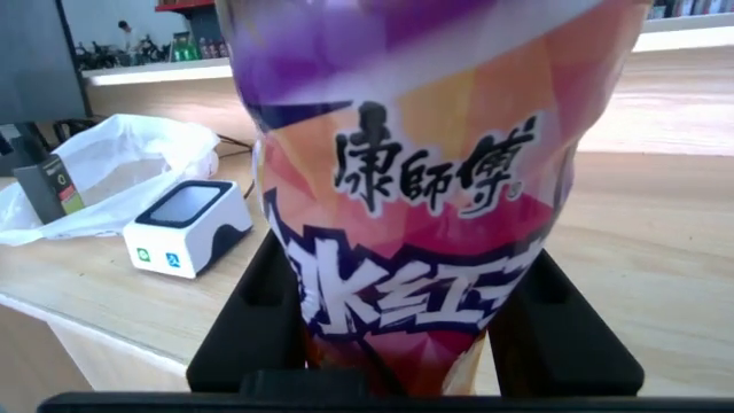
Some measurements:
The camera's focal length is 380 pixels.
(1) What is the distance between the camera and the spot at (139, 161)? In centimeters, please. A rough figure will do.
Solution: 70 centimeters
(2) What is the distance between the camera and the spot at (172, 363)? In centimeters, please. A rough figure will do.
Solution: 32 centimeters
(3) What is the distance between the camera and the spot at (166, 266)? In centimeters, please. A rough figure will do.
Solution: 40 centimeters
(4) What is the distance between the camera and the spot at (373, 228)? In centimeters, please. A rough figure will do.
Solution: 6 centimeters
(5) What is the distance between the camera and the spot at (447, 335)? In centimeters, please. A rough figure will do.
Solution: 8 centimeters
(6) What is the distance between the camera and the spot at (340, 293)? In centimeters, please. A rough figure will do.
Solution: 7 centimeters
